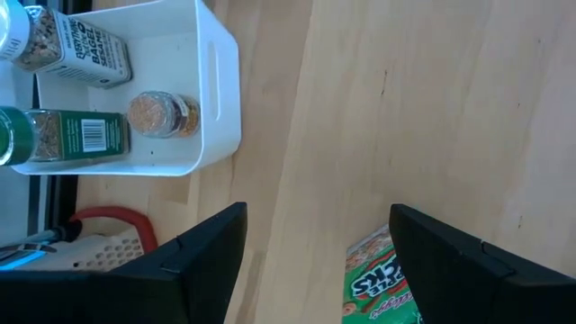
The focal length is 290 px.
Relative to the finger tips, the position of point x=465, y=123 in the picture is higher.
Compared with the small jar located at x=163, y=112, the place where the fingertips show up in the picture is lower.
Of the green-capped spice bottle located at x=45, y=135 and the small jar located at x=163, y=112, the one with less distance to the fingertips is the small jar.
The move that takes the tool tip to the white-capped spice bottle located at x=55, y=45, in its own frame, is 19.4 centimetres to the left, 6.6 centimetres up and 14.5 centimetres forward.
